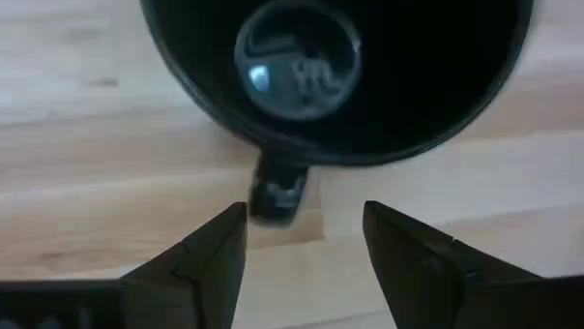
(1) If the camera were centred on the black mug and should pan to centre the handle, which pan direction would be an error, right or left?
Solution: Right
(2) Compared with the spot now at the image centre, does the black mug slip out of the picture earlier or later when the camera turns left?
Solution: Earlier
